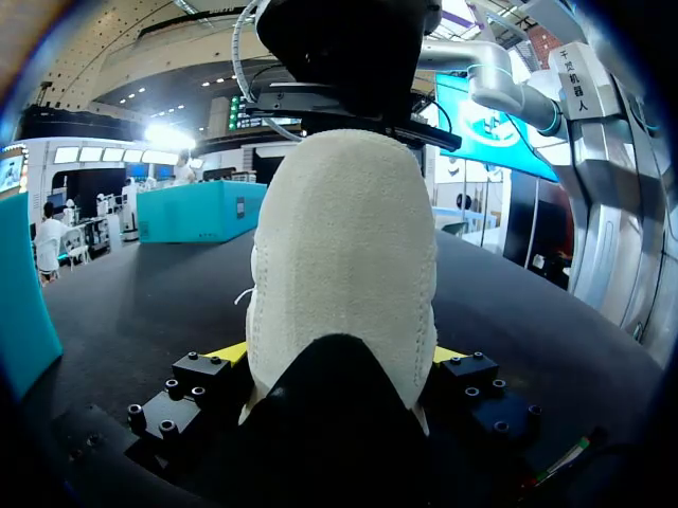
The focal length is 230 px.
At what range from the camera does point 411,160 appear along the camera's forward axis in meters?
0.07

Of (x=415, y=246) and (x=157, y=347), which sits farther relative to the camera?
(x=157, y=347)

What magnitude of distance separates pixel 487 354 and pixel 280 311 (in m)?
0.16

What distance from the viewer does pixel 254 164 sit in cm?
489.9

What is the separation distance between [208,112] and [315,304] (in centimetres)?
668.3

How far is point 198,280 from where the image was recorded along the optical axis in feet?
0.82

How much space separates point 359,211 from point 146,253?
0.50 m

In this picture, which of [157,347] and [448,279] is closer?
[157,347]

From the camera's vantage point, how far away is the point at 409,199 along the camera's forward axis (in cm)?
7.3

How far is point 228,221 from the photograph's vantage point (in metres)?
0.47

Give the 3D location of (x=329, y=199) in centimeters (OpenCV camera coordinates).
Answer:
(-0.2, -2.0, 7.3)

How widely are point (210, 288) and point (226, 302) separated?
0.150 ft

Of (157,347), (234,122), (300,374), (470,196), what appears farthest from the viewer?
(234,122)

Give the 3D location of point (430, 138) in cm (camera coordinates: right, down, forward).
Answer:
(5.4, -7.0, 10.7)

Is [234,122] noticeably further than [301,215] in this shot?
Yes

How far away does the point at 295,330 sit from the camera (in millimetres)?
72

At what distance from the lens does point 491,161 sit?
112.3 cm

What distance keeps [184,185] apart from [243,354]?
1.574ft

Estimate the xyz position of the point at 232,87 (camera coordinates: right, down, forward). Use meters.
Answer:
(-2.720, -4.491, 4.071)

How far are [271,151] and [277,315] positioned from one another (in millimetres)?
5688

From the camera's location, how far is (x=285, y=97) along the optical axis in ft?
0.34

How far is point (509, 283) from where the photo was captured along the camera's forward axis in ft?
0.91

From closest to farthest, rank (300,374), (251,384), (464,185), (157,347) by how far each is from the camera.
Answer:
(300,374) < (251,384) < (157,347) < (464,185)
